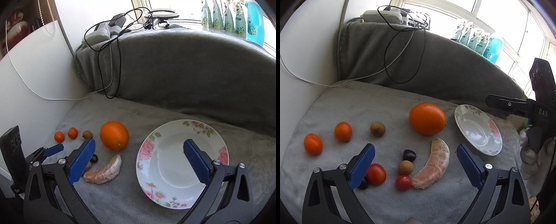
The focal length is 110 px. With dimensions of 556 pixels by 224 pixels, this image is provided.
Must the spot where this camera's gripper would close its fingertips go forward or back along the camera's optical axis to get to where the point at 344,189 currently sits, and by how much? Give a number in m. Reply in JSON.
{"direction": "back", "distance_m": 0.090}

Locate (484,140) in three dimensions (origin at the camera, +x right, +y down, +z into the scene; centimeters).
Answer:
(20.0, 7.5, 25.7)

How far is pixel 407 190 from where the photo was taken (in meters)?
0.134

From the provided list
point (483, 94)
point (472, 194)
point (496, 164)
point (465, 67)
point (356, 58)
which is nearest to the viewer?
point (472, 194)

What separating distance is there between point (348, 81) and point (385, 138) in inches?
9.38

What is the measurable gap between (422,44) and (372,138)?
10.37 inches

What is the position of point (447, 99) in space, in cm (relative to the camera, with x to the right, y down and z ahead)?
(11.6, -5.6, 37.5)

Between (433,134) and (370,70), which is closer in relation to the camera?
(433,134)

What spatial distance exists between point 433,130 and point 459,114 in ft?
0.402

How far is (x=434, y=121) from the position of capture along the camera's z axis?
19.5 centimetres

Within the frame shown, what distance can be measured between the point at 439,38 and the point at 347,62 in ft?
0.936

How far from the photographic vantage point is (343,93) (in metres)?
0.240

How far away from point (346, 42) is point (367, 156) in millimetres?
322

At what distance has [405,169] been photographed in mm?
144

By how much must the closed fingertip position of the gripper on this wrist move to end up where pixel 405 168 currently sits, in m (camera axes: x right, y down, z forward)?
(-0.015, 0.047, 0.014)

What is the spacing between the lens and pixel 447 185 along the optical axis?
153 mm

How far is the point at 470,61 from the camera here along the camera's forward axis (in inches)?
10.72

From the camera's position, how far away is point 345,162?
0.437 ft

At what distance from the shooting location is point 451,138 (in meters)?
0.235

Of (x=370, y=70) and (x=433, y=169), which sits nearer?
(x=433, y=169)

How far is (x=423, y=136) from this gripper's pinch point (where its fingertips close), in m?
0.094

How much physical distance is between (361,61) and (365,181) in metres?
0.313

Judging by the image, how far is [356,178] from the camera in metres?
0.062

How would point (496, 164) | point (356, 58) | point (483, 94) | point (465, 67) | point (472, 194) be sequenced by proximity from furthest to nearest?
point (483, 94), point (465, 67), point (356, 58), point (496, 164), point (472, 194)

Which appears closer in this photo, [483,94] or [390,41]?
[390,41]

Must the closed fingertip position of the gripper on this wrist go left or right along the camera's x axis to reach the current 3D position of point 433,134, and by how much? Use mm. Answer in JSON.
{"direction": "right", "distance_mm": 34}

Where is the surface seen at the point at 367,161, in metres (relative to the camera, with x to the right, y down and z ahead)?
(-0.046, 0.045, 0.088)
